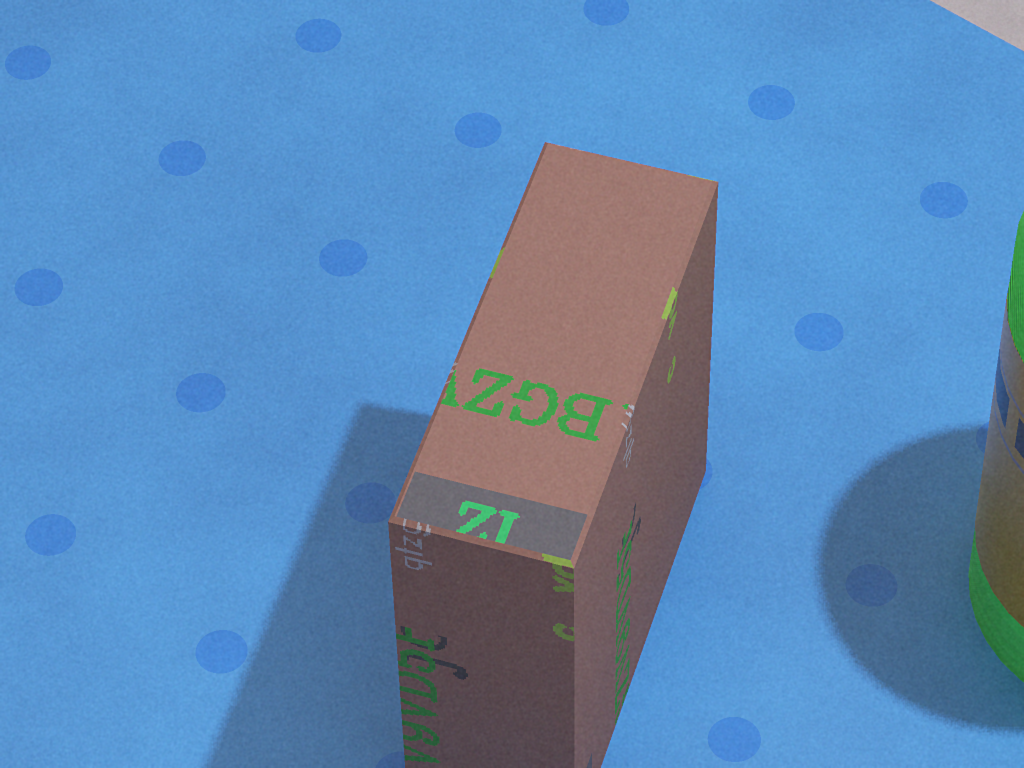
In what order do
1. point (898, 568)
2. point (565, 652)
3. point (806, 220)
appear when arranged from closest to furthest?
1. point (565, 652)
2. point (898, 568)
3. point (806, 220)

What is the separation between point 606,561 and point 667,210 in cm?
5.9

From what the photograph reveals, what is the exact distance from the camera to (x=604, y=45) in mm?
749

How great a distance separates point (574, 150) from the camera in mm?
624

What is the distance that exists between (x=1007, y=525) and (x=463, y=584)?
10.1 centimetres

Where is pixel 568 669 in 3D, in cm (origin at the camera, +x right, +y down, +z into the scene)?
(0.9, 4.5, 59.7)

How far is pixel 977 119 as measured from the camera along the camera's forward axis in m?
0.735

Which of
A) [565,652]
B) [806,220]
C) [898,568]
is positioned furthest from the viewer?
[806,220]

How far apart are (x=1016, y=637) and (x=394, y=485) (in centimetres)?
11.5

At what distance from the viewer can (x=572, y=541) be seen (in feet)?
1.892

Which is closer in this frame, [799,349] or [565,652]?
[565,652]

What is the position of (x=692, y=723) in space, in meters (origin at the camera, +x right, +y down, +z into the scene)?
(0.031, 0.058, 0.652)

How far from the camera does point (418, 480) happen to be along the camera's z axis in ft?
1.916

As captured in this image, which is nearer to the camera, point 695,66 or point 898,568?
point 898,568

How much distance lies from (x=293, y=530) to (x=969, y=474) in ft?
0.398

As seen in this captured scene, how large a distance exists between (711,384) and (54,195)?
132 millimetres

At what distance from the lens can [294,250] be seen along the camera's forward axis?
71.8 centimetres

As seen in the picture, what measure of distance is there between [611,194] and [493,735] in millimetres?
90

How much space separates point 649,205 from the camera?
617 mm

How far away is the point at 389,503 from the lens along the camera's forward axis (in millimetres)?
682

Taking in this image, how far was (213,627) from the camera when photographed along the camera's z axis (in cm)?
66.6

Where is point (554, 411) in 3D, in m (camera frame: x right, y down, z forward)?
(0.007, 0.004, 0.592)
